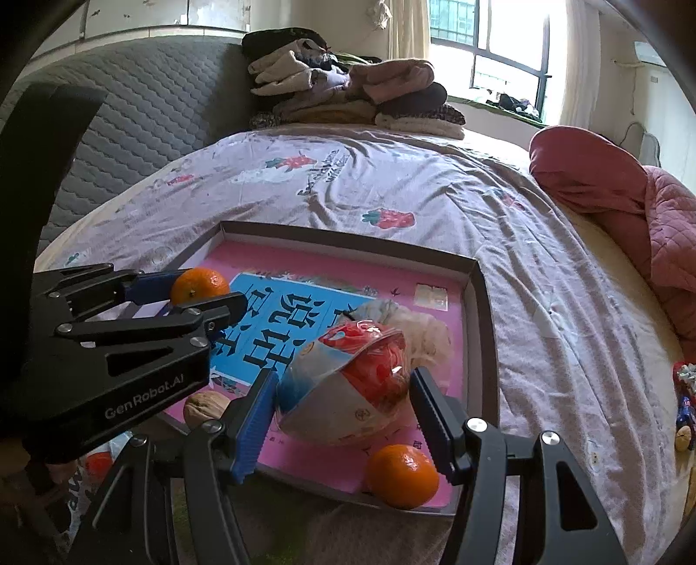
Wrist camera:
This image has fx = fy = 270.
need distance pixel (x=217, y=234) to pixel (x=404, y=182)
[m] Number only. 0.327
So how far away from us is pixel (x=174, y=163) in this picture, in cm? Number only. 61.5
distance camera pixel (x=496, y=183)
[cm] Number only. 44.2
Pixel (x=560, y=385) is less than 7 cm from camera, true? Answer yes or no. No
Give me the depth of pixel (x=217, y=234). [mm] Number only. 296
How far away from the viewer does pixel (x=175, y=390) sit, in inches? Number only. 2.8
